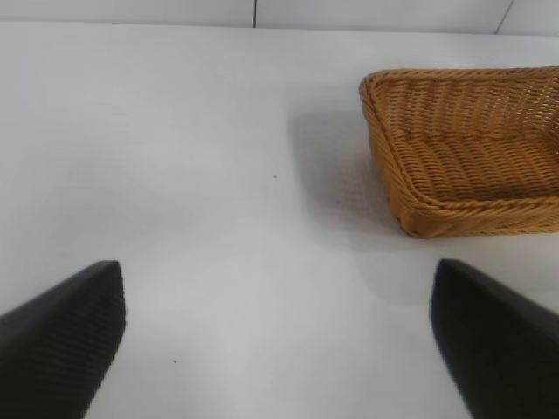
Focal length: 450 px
Which one is less deep in the scene, the surface at x=108, y=73 or the surface at x=246, y=265?
The surface at x=246, y=265
Now find how far the surface at x=36, y=33 is from the surface at x=3, y=28.
Around 1.8 inches
For this image, determine the depth of the surface at x=258, y=100.
Around 22.6 inches
Camera distance of the surface at x=3, y=28?
Around 24.6 inches
Checking: how far is the surface at x=390, y=188 from my camera right now?
Around 17.0 inches
